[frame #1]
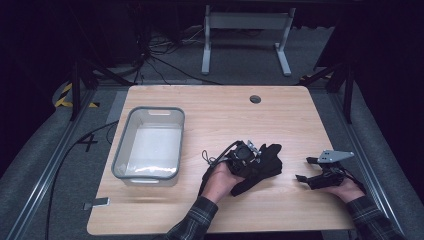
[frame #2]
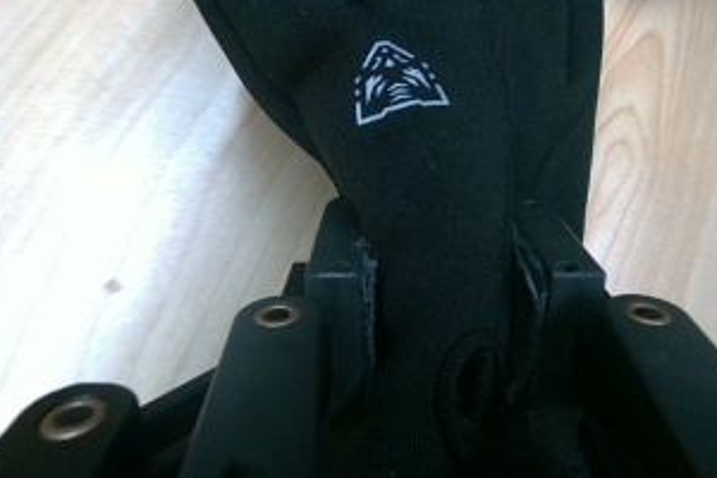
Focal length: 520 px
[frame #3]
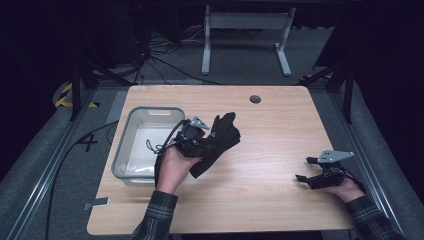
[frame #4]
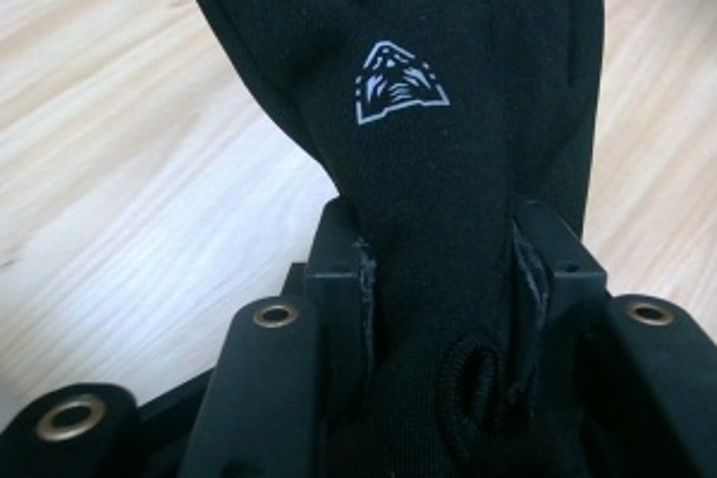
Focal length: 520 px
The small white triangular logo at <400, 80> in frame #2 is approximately 0.6 inches in width.
